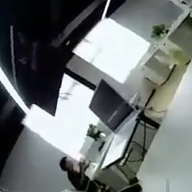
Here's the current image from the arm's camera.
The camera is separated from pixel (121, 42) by 209.9 in.
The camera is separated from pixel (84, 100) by 183.8 in.
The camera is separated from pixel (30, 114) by 178.7 in.
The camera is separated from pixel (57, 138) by 173.4 in.
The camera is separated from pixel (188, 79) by 33.9 in.
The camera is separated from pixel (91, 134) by 112.6 in.
